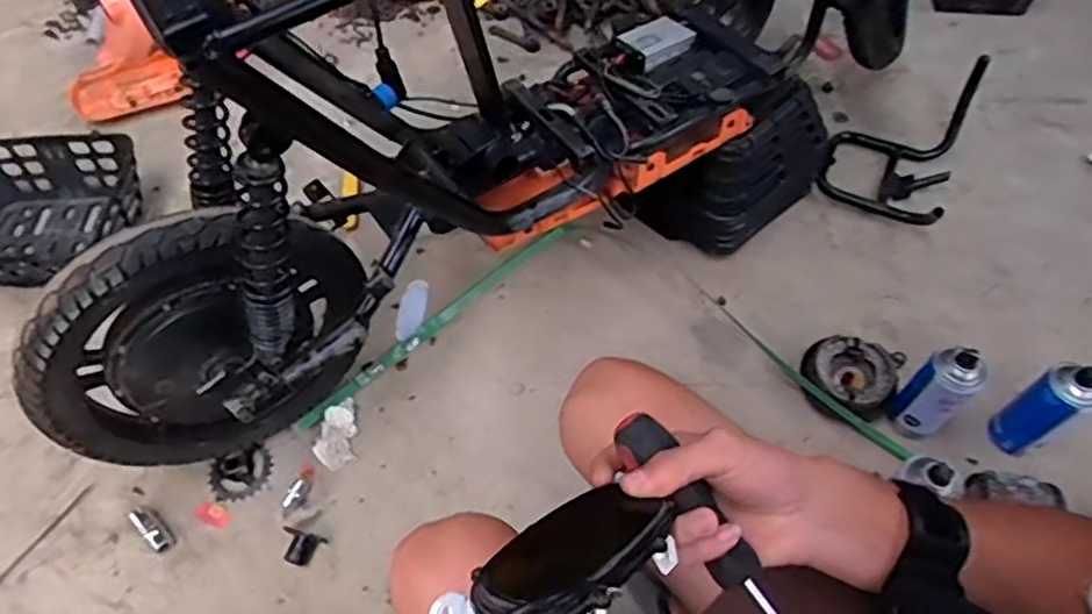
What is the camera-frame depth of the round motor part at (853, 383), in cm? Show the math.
Edge pixels: (800, 363), (905, 363)
Real size across the line of sight: about 14.9 cm
Size in pixels = 905 - 800 = 105 px
Focal length: about 710 px
Distance = focal length * real size / size in pixels = 710 * 14.9 / 105 = 100.8 cm
